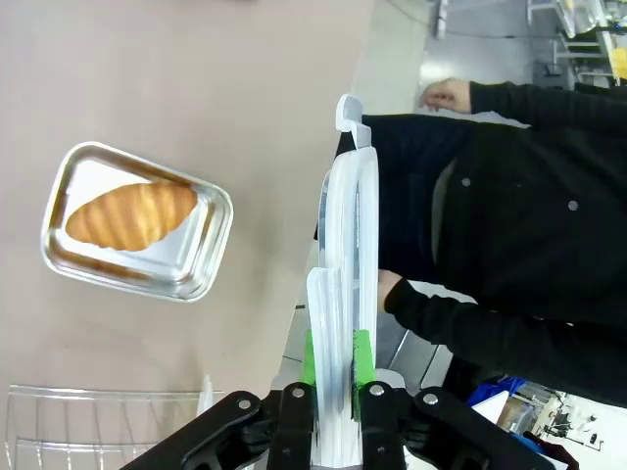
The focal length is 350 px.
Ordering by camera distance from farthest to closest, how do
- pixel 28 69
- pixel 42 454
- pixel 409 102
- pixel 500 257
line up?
pixel 409 102 > pixel 500 257 > pixel 42 454 > pixel 28 69

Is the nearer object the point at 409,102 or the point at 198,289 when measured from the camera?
the point at 198,289

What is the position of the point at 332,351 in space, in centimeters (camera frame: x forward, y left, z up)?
(12.6, -0.7, -3.9)

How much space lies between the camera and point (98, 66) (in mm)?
297

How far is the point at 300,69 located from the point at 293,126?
82 millimetres

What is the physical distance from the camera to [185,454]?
7.4 cm

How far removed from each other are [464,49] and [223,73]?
92.96 inches

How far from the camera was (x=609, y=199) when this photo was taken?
14.45 inches

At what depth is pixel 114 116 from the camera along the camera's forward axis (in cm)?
32.1

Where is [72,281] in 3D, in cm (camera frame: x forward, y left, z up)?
(32.3, 26.2, -4.1)

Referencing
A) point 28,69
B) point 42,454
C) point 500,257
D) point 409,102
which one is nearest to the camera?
point 28,69

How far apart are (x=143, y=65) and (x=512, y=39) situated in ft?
11.023

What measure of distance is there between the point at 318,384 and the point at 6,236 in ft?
1.182

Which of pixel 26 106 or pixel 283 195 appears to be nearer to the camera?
pixel 26 106

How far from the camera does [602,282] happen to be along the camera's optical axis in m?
0.362

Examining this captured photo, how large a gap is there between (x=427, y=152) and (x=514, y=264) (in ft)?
0.885

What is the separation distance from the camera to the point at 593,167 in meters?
0.392

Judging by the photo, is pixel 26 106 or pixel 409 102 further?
pixel 409 102

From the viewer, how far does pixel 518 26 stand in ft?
8.337

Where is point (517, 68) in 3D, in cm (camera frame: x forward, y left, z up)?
(257.4, -183.8, 158.1)

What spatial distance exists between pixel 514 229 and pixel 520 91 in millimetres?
278

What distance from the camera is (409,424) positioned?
0.314 feet

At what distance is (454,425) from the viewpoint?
0.277ft
